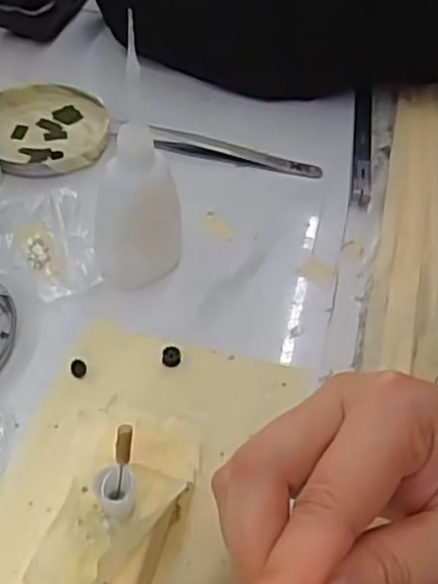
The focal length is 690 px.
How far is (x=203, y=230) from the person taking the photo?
387 millimetres

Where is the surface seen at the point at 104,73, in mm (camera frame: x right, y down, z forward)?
(-81, -153, 508)

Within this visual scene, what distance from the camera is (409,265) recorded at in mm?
364

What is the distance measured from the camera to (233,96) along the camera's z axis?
476 mm

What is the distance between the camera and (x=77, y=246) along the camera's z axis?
1.170 feet

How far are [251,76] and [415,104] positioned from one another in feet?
0.354

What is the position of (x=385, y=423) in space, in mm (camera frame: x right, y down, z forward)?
(47, 37, 189)

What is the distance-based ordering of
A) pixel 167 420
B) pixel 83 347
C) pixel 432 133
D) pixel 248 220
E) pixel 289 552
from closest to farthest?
1. pixel 289 552
2. pixel 167 420
3. pixel 83 347
4. pixel 248 220
5. pixel 432 133

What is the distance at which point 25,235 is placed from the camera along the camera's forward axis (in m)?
0.371

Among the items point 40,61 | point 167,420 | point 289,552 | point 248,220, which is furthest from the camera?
point 40,61

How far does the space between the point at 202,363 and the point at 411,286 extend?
0.116 meters

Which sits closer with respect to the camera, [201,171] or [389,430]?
[389,430]

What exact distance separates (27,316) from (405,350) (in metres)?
0.182

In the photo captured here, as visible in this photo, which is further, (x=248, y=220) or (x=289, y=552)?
(x=248, y=220)

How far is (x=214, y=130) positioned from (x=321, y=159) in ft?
0.230

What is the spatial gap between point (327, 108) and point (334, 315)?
0.184 meters

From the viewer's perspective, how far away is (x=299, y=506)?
0.596 feet

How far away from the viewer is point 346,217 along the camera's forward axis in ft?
1.302

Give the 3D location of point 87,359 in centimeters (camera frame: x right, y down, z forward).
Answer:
(-6.1, 3.2, 31.7)

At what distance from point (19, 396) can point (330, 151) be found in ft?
0.797

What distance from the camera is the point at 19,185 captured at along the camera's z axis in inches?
15.79

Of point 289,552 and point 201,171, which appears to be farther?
point 201,171

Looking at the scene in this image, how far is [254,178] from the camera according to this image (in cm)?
42.0
